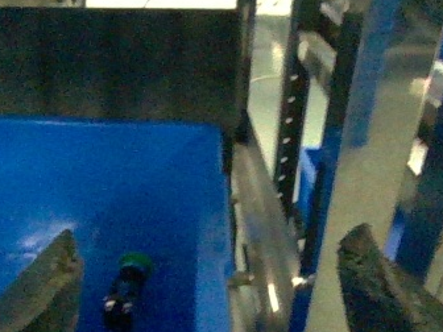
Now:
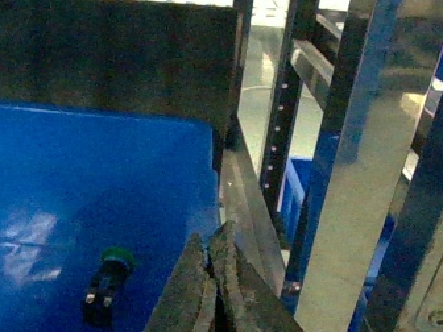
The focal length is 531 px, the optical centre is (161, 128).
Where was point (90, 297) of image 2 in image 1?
[110, 304]
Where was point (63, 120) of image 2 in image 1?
[74, 131]
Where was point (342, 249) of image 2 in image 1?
hidden
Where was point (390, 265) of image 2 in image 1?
[403, 260]
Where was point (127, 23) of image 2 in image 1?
[130, 32]
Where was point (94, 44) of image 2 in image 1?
[99, 54]
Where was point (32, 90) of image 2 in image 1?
[42, 103]
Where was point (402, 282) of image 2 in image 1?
[416, 277]
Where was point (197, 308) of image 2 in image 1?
on the gripper
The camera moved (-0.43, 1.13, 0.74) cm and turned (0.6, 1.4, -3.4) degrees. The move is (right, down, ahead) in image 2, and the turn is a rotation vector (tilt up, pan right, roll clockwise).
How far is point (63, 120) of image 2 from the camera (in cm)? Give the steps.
In image 1: (74, 131)
Lens distortion: small
Corrected for the turn = (74, 131) rotated by (-0.6, -1.4, 3.4) degrees = (60, 131)
Parallax in y = 131 - 120 = 11 px
Pixels from centre = 131 - 128 = 3 px
Depth = (focal length × move down - pixels from centre × move ahead) / parallax = (531 × 1.13 - 3 × 0.74) / 11 = (600.03 - 2.22) / 11 = 597.81 / 11 = 54.3 cm
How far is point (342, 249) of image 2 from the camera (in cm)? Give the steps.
In image 1: hidden, so can't triangulate
Estimated depth ≈ 30.5 cm
